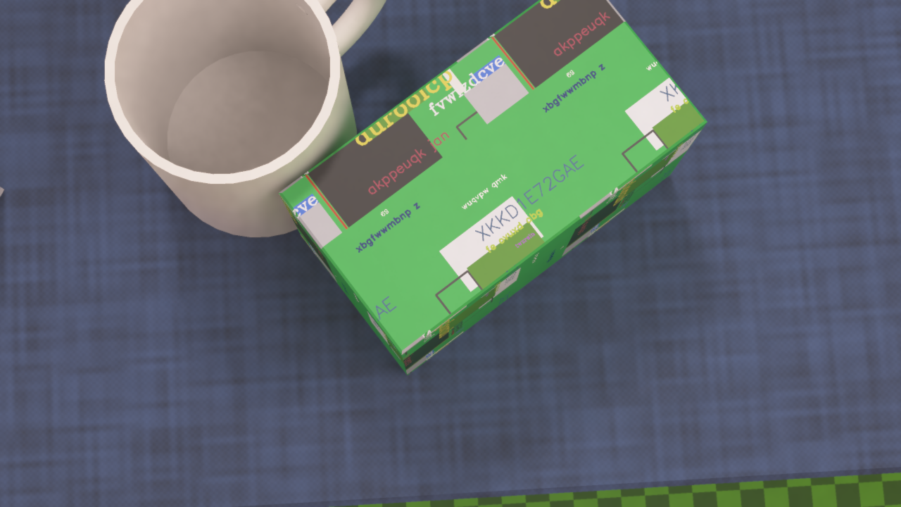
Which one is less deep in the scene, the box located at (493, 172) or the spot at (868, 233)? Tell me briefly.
the box located at (493, 172)
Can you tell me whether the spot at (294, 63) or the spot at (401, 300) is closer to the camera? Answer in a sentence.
I'd say the spot at (401, 300).
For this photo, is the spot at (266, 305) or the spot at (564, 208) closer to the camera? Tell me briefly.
The spot at (564, 208).
